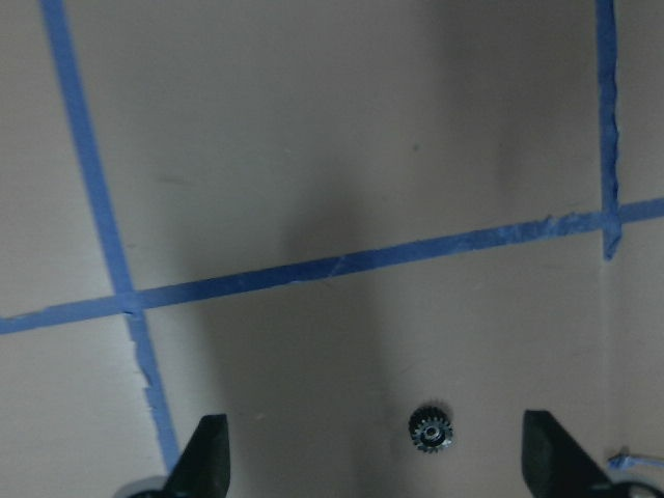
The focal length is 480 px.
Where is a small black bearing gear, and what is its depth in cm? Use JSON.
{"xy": [430, 427], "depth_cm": 25.5}
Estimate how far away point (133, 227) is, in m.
0.23
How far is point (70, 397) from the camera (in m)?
0.25
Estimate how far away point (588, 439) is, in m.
0.27
